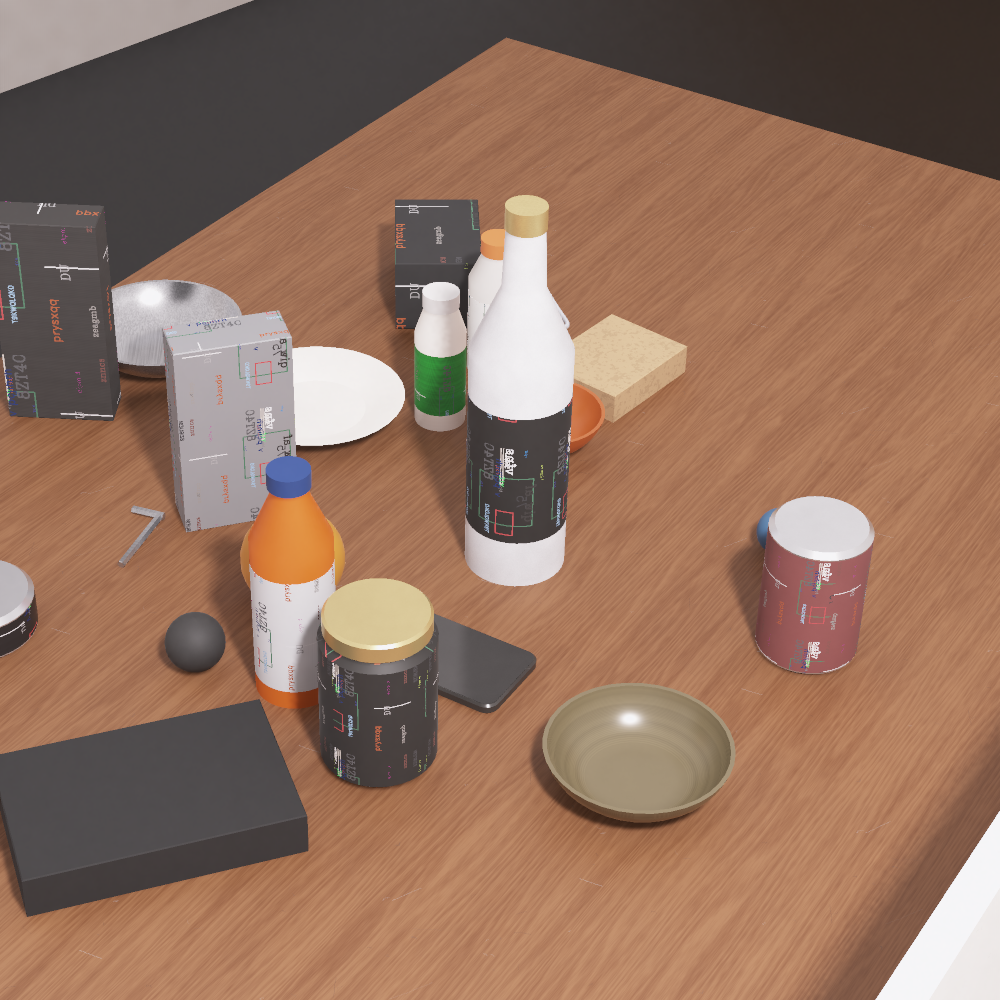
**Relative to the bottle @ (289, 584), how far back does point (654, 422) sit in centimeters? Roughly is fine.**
about 36 cm

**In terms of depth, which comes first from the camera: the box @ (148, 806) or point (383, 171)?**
the box @ (148, 806)

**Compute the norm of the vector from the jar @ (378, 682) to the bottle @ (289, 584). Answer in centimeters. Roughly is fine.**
about 11 cm

